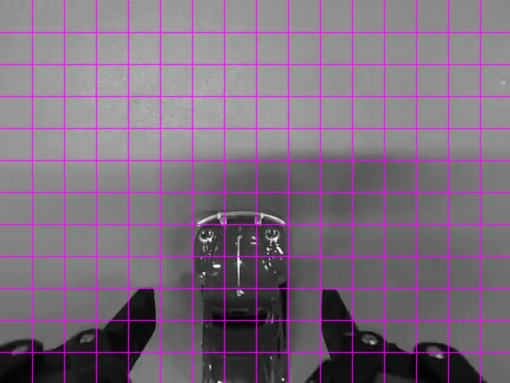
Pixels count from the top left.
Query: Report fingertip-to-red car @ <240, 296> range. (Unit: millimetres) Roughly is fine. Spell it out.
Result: Twenty-three millimetres
